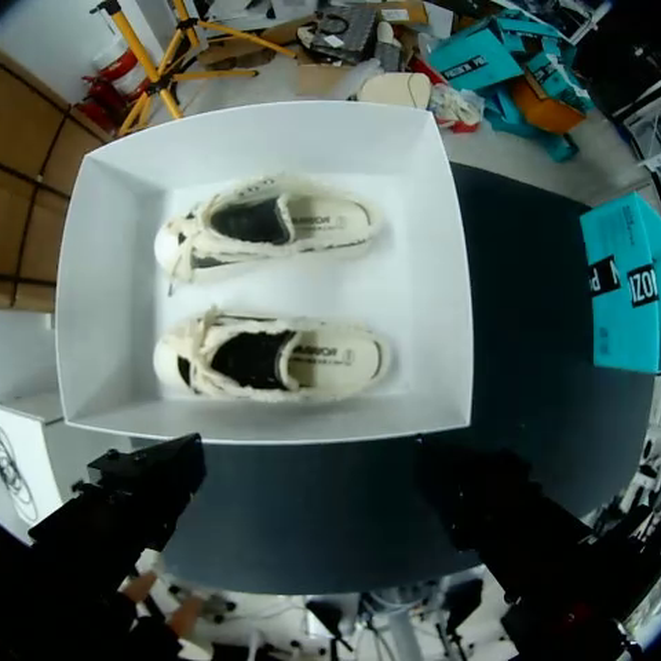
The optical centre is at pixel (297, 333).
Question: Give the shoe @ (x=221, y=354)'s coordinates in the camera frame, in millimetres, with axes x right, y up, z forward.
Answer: (-85, -16, 282)

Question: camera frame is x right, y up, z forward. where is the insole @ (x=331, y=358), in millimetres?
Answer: (27, -22, 314)

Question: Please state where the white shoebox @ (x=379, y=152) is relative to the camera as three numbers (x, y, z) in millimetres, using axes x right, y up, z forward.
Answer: (84, 214, 277)

